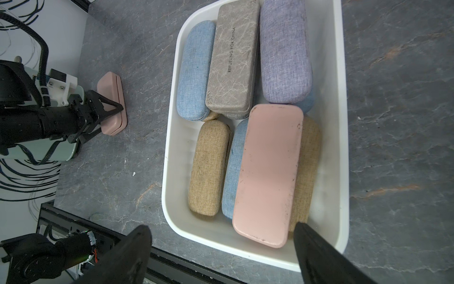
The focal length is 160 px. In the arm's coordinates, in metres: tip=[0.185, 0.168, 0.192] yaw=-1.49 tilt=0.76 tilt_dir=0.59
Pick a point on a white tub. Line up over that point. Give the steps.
White tub: pixel (213, 233)
Where the gripper would land: (261, 202)
Error right in the picture ≈ -0.077 m
Error up in the picture ≈ -0.050 m
Picture right, in the arm's axes = (cos(yaw), sin(yaw)) = (cos(-1.49), sin(-1.49)) = (0.081, -0.997)
Picture up, in the arm's axes = (-sin(yaw), cos(yaw)) = (0.997, 0.081)
Move = error right · picture right + error up · picture up = -0.077 · (0.081, -0.997) + (-0.050) · (0.997, 0.081) = (-0.056, 0.073) m
Goal = tip + move = (0.185, 0.168) + (-0.056, 0.073) = (0.129, 0.241) m
Distance to move = √((-0.056)² + 0.073²) = 0.092 m
Lined up before moving (within 0.02 m)? 0.092 ≥ 0.02, so no
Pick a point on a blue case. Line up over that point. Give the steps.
Blue case: pixel (193, 109)
Where the gripper would land: (261, 202)
Error right in the picture ≈ -0.103 m
Error up in the picture ≈ 0.125 m
Picture right, in the arm's axes = (cos(yaw), sin(yaw)) = (cos(-1.49), sin(-1.49)) = (0.081, -0.997)
Picture up, in the arm's axes = (-sin(yaw), cos(yaw)) = (0.997, 0.081)
Move = error right · picture right + error up · picture up = -0.103 · (0.081, -0.997) + 0.125 · (0.997, 0.081) = (0.116, 0.113) m
Goal = tip + move = (0.185, 0.168) + (0.116, 0.113) = (0.301, 0.281) m
Distance to move = √(0.116² + 0.113²) = 0.162 m
Lined up before moving (within 0.02 m)? 0.162 ≥ 0.02, so no
